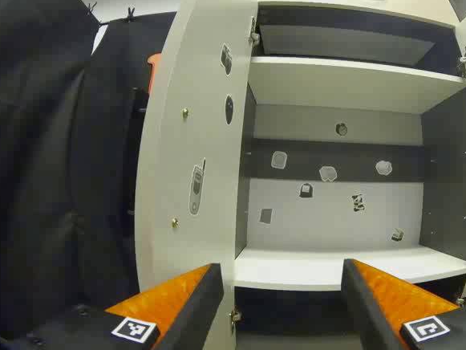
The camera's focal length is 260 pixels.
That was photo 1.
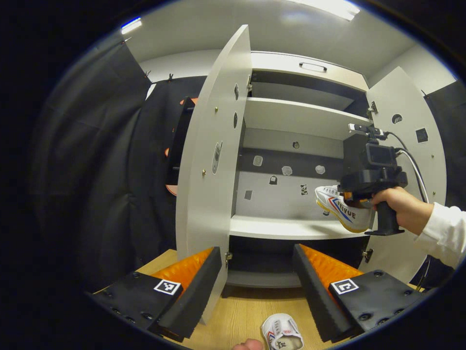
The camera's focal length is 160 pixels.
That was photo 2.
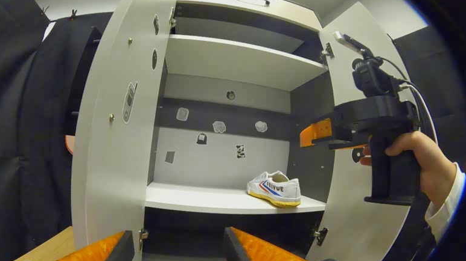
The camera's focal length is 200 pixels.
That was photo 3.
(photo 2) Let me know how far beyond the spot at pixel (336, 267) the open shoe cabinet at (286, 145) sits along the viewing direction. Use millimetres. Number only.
531
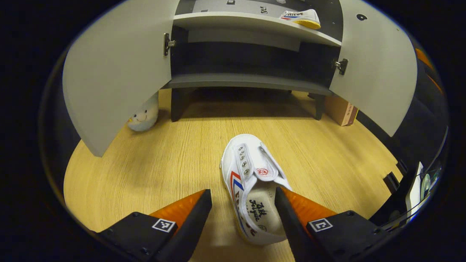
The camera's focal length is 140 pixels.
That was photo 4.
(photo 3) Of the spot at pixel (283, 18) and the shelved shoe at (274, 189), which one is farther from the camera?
spot at pixel (283, 18)
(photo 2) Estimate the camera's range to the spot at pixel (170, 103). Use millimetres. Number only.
877
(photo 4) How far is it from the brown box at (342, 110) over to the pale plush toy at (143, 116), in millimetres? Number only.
629
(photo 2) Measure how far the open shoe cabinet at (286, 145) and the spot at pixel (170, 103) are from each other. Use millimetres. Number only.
813
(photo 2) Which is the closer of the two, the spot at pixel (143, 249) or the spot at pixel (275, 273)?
spot at pixel (275, 273)
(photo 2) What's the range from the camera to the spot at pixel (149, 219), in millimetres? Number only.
825
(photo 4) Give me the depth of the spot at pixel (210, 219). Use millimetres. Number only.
169
